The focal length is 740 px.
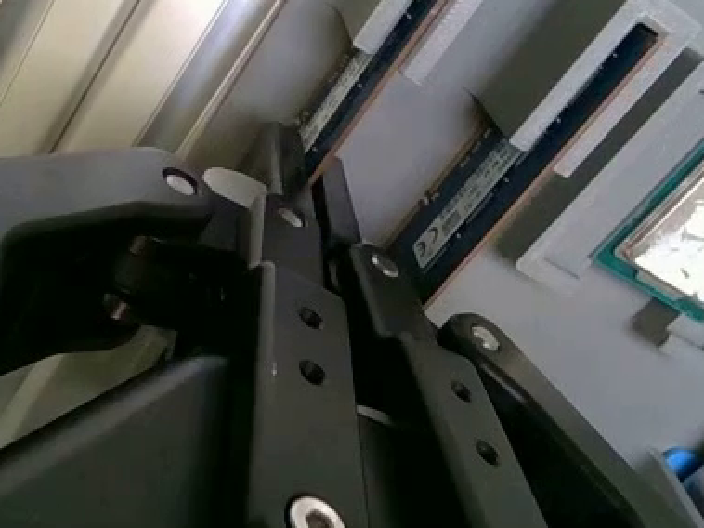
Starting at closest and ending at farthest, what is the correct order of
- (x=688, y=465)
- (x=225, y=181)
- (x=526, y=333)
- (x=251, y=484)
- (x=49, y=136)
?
(x=251, y=484) → (x=225, y=181) → (x=49, y=136) → (x=526, y=333) → (x=688, y=465)

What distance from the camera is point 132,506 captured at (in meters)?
0.06

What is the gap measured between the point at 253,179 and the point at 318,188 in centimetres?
1.3

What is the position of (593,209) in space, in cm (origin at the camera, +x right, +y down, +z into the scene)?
(5.3, -1.3, 17.0)

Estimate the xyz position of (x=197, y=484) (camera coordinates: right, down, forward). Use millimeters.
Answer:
(-14, 20, 69)

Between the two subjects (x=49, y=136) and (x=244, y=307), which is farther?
(x=49, y=136)

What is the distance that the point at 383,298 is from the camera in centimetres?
11.9

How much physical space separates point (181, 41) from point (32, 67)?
0.03m

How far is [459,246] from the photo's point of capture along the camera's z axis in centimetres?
16.3

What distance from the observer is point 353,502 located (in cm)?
7.0

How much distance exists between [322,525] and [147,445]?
0.059 feet

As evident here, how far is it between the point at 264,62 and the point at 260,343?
0.09 metres

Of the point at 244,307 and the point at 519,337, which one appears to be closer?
the point at 244,307

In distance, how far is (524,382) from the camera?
0.12m

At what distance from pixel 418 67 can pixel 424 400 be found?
0.08 m

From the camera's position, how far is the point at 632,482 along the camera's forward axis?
10.2cm

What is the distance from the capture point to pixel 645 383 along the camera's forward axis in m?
0.21

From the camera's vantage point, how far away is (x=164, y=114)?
159mm

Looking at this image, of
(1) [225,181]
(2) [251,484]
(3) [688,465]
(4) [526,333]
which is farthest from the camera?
(3) [688,465]

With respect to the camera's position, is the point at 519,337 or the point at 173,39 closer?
the point at 173,39

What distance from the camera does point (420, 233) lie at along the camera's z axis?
17.9 centimetres

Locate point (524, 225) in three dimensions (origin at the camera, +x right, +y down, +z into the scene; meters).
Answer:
(0.040, -0.009, 0.178)
